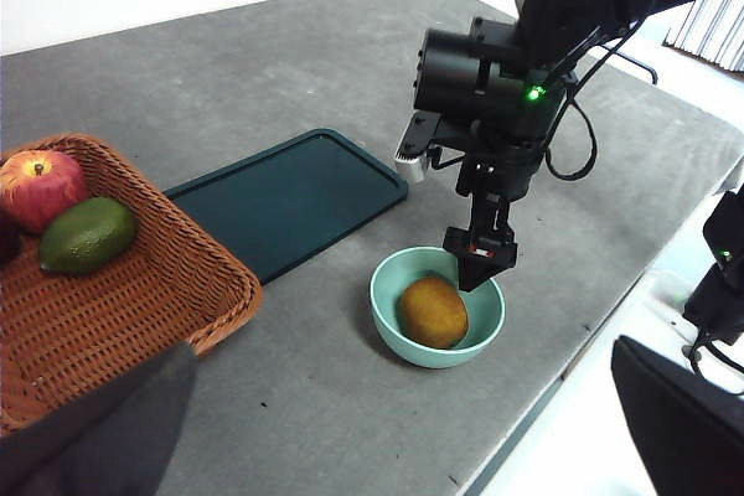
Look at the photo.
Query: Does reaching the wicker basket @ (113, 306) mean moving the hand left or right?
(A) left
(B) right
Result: (A)
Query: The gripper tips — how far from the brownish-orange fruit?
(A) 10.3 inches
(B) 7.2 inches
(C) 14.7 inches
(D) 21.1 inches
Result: (C)
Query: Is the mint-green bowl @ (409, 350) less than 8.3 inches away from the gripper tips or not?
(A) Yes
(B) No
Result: (B)
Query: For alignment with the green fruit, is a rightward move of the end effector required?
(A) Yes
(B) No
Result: (B)
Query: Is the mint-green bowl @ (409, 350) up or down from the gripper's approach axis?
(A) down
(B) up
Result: (A)
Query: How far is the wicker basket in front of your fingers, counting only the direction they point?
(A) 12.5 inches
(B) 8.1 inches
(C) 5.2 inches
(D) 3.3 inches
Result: (A)
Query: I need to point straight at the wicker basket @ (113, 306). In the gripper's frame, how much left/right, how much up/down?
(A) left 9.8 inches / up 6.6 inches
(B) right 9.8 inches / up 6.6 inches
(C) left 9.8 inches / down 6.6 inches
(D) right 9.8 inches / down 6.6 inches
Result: (C)
